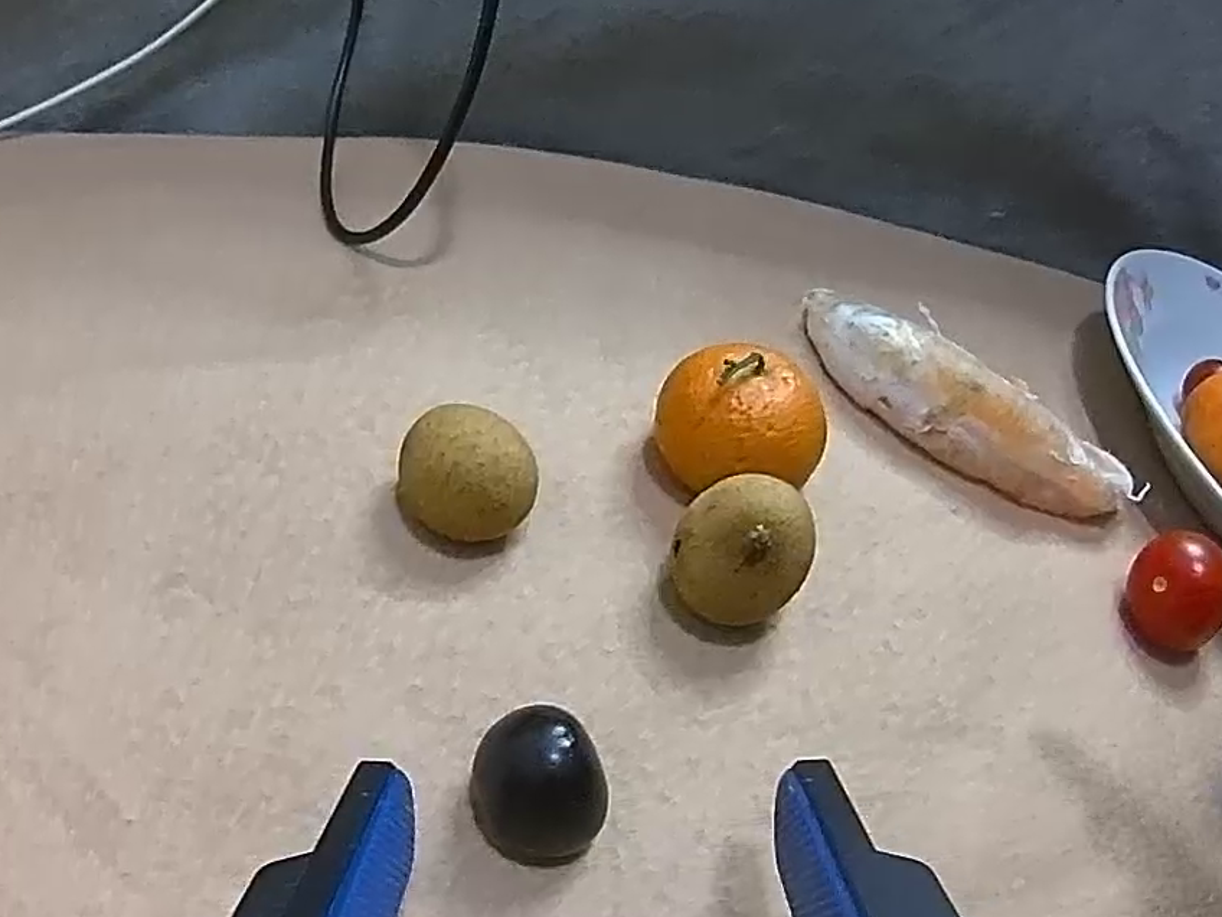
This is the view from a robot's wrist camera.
more distant: the floral white plate or the red tomato at (1185, 580)	the floral white plate
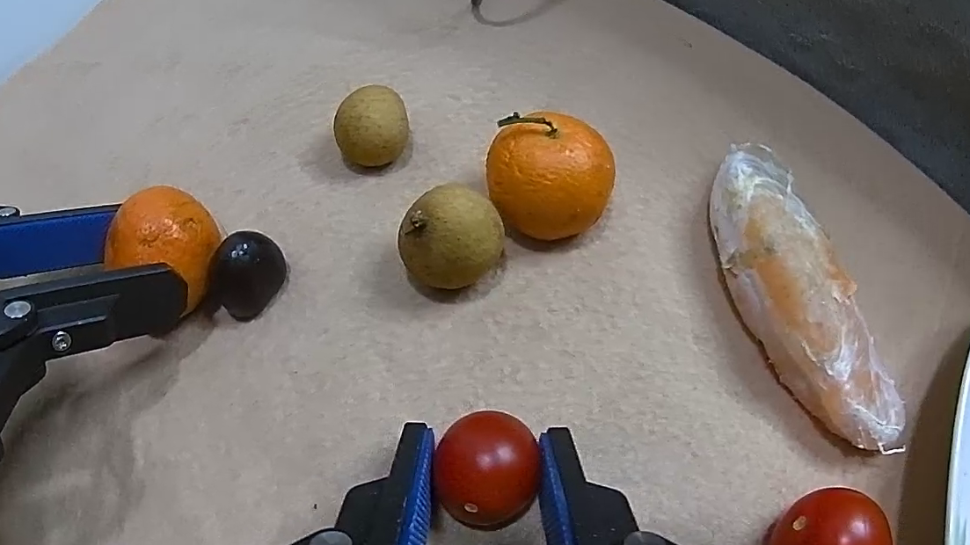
more distant: the large orange at (550, 172) or the red cherry tomato at (834, 534)	the large orange
